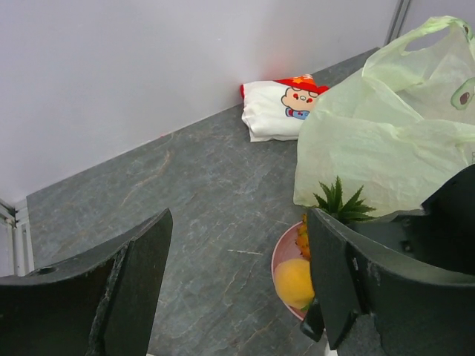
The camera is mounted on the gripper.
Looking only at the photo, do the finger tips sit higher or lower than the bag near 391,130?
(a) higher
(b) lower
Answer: (b)
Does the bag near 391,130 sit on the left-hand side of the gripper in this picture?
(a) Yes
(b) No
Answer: (b)
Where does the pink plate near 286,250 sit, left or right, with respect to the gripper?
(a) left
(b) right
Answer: (b)
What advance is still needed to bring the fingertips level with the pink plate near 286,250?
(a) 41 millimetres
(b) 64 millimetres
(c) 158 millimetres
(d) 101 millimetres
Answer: (c)
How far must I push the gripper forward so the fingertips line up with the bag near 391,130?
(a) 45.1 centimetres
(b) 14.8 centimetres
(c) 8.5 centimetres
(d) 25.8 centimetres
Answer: (d)
